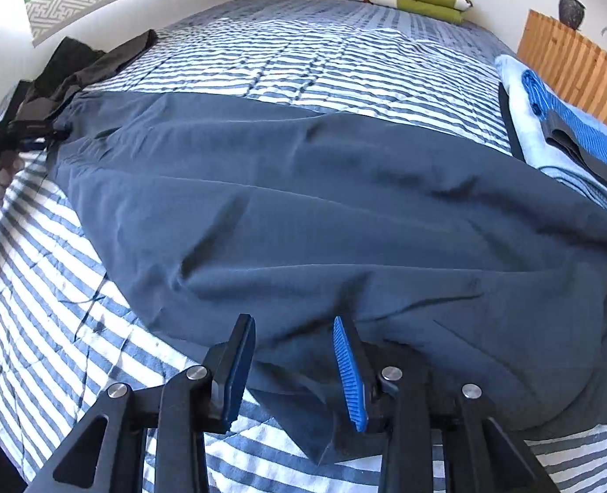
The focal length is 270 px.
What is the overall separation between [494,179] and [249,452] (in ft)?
0.789

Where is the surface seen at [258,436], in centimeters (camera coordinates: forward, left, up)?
(12.4, 2.4, -10.7)

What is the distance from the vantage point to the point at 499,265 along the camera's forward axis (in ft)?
0.478

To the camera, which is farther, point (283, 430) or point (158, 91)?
point (158, 91)

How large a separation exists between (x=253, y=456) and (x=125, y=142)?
0.316 metres

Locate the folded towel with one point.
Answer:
(577, 131)

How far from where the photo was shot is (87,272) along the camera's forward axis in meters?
0.177

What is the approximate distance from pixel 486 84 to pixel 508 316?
45.5cm

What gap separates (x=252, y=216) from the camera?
6.63 inches

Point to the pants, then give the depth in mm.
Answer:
(336,193), 179 mm

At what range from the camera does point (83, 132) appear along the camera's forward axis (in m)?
0.268

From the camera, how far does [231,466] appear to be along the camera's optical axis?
112 millimetres

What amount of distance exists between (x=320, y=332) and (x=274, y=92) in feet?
0.919

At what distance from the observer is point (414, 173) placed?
174 mm

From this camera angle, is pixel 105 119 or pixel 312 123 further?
pixel 105 119

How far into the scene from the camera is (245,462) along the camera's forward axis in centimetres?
11.4

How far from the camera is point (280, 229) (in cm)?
16.4

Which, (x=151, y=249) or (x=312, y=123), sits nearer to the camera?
(x=151, y=249)

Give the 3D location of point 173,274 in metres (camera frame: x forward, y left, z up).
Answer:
(0.156, 0.082, -0.017)
